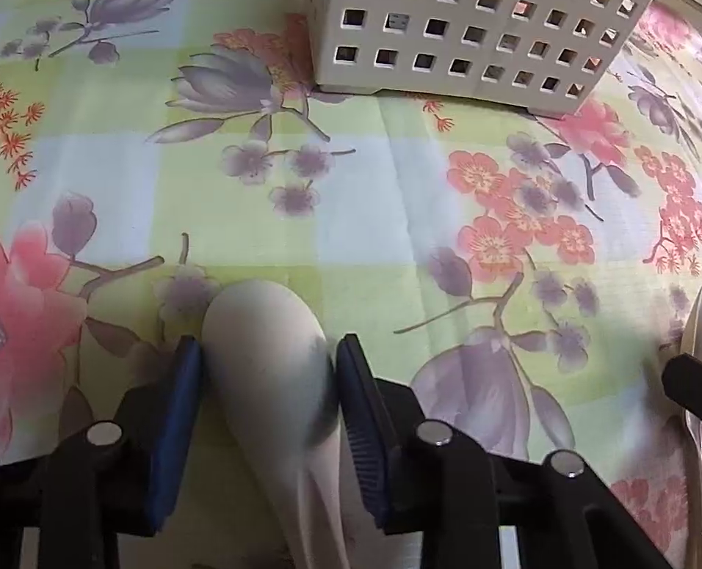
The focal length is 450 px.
the white ceramic soup spoon at x=272, y=342 observed depth: 11.6cm
depth reading for pixel x=592, y=4: 14.2cm
range to pixel x=554, y=441: 14.1cm
distance from camera to pixel x=10, y=153: 14.1cm
